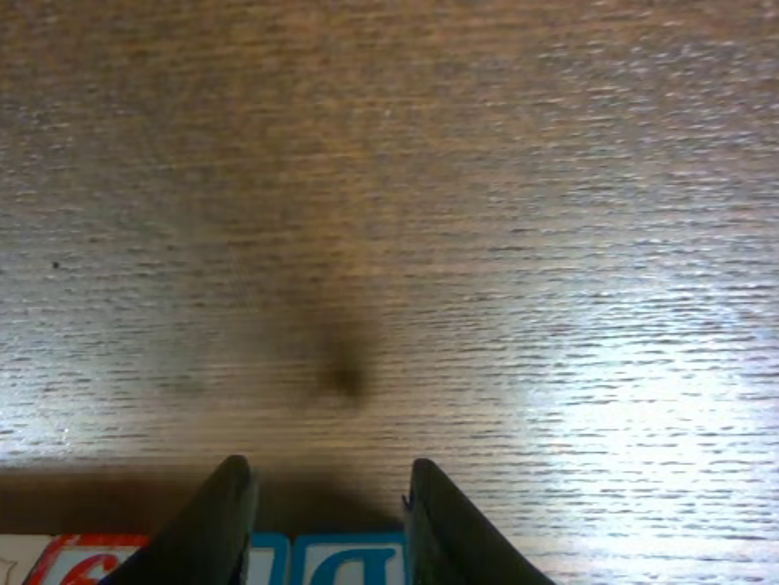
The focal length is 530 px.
Estimate the vertical offset, in the tool frame, from the end-effector axis to the blue-edged block at (336, 559). Use a full sentence. -> The up/down offset of the blue-edged block at (336, 559) from the tool axis, in the end effector's frame, is 0.033m down.
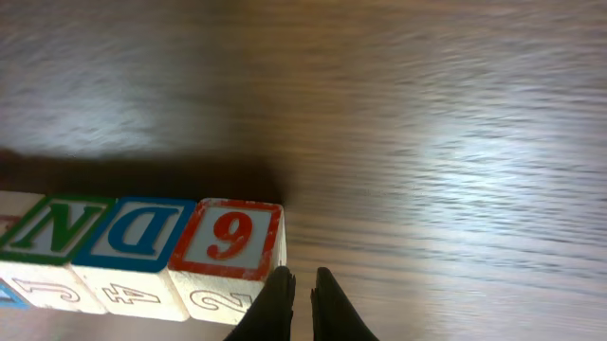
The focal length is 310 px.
Estimate the vertical offset, in the tool frame, from the end-effector axis to the red-printed block at (230, 250). Use a full sentence. -> The up/down offset of the red-printed block at (230, 250) from the tool axis, in the end effector's frame, is 0.010m up.
